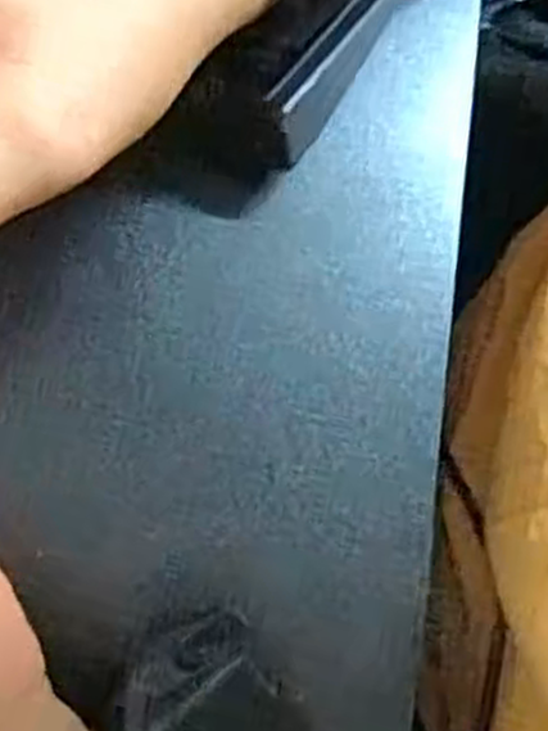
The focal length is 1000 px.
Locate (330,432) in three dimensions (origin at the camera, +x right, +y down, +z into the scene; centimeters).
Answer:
(1.9, 2.2, 36.8)

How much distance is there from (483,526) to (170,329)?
12.5 centimetres

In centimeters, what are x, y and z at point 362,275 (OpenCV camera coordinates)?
(3.1, -3.3, 36.8)

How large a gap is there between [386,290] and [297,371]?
44 mm

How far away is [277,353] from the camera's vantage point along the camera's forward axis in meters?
0.366

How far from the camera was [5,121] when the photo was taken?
0.189 meters

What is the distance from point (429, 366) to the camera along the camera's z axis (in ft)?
1.228

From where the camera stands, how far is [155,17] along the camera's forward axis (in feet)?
0.693

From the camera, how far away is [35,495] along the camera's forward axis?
12.84 inches

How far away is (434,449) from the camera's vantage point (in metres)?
0.372

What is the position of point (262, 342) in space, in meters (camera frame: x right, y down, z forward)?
(-0.005, -0.009, 0.364)

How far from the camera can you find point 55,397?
336 mm

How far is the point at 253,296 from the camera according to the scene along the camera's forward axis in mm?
362

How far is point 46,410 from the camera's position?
334mm
